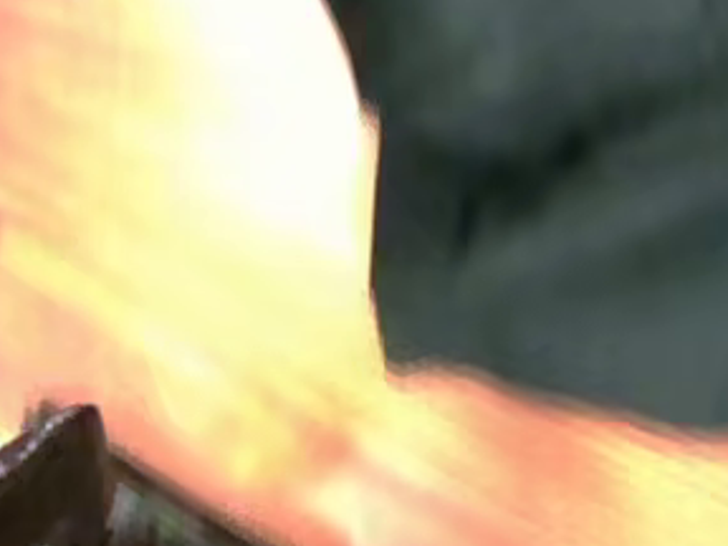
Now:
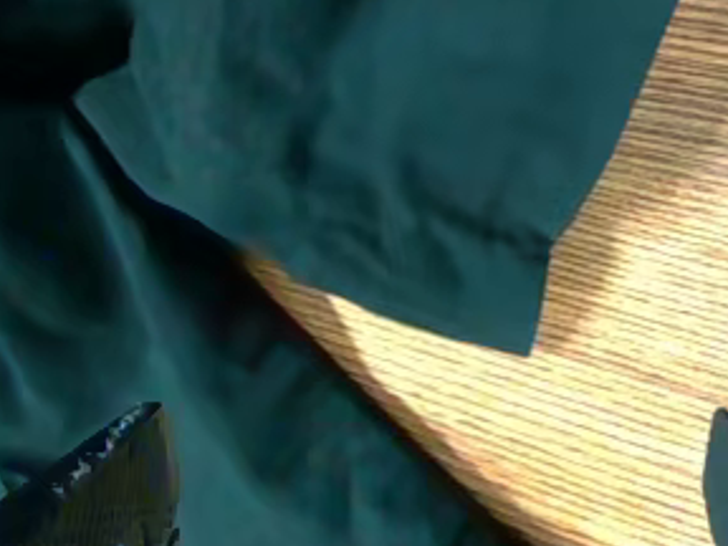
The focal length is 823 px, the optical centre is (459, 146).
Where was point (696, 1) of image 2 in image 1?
out of view
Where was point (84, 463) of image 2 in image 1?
on the gripper
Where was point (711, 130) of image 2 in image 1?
out of view
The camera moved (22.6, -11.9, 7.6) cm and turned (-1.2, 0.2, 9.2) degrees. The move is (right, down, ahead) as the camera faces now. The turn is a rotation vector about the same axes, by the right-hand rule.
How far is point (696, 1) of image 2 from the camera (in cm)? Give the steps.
Same point in image 1: out of view, so can't triangulate
Depth ≈ 15.5 cm
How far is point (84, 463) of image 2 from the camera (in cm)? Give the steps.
Same point in image 1: it moves with the camera, so can't triangulate
Depth ≈ 7.5 cm
